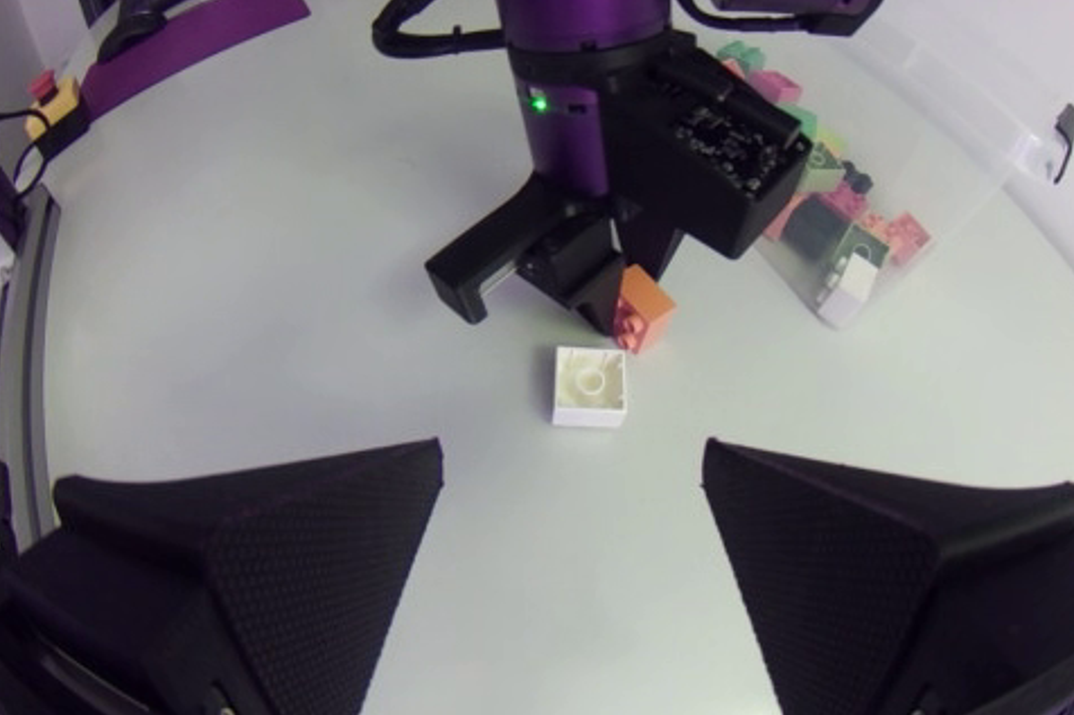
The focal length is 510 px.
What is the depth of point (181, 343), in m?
0.234
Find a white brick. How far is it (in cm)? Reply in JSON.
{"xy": [590, 382], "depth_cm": 23.7}
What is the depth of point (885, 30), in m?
0.153
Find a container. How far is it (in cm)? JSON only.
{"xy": [962, 165], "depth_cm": 16.1}
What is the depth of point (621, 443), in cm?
23.7
